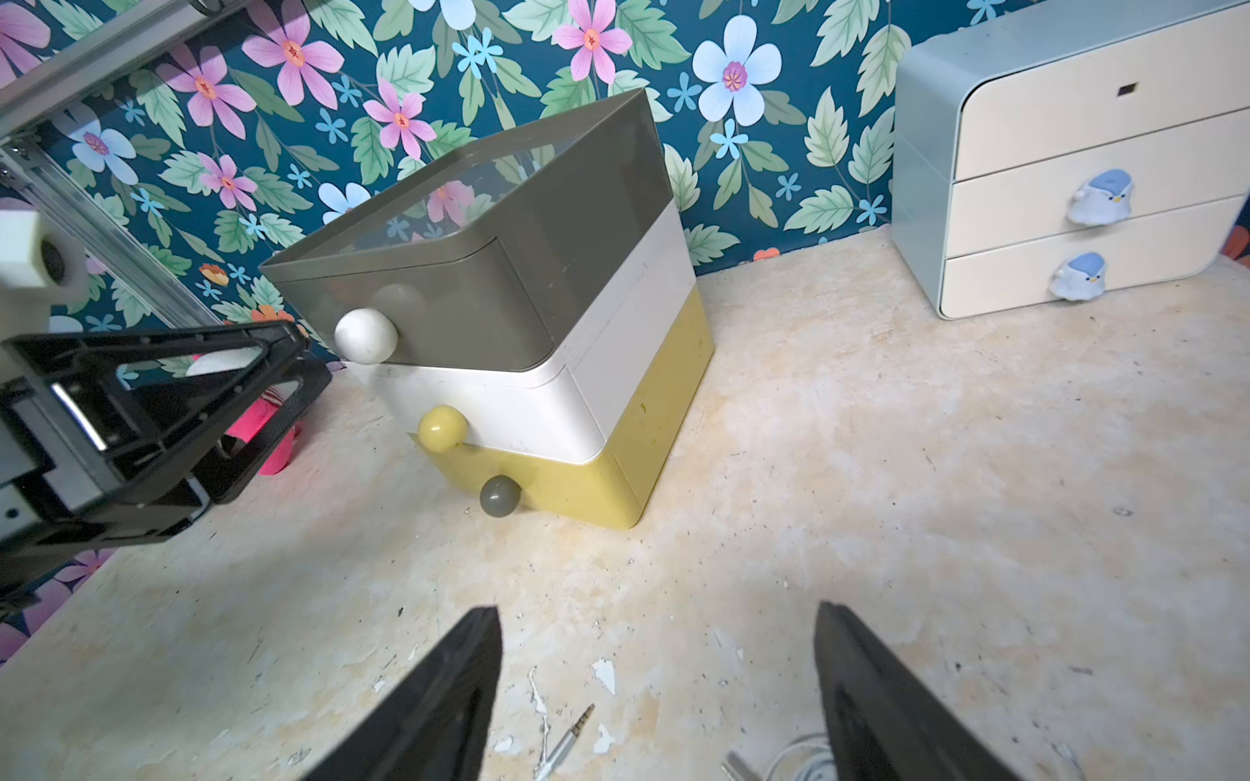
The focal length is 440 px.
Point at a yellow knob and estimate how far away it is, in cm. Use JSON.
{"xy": [444, 427], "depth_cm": 27.4}
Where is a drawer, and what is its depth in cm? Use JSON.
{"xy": [1056, 109], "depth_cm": 26.5}
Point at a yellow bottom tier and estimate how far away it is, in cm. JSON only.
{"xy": [596, 492], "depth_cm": 28.4}
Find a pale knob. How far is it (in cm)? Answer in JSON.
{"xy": [366, 337], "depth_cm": 22.9}
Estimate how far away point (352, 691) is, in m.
0.29
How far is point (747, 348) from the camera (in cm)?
41.8
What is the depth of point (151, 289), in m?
0.63
